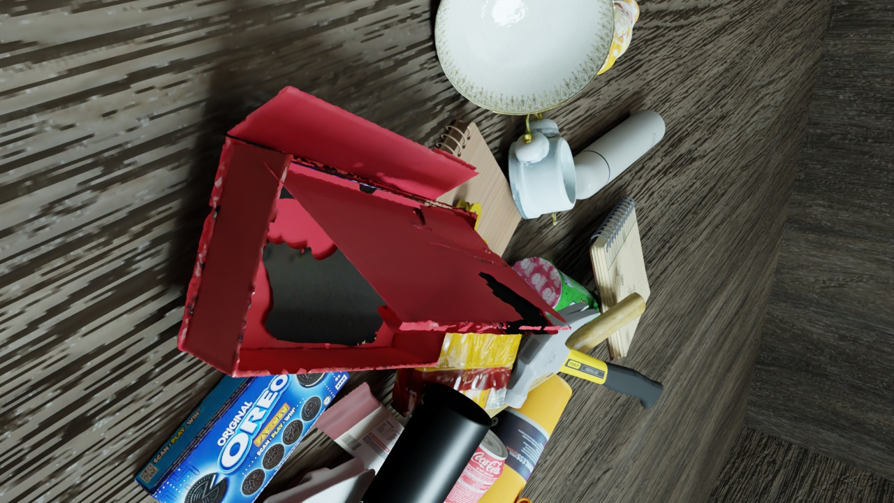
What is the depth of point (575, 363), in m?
0.745
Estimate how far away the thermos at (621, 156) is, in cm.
83.2
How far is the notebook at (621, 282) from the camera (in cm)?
89.1
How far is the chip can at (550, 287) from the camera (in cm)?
80.0
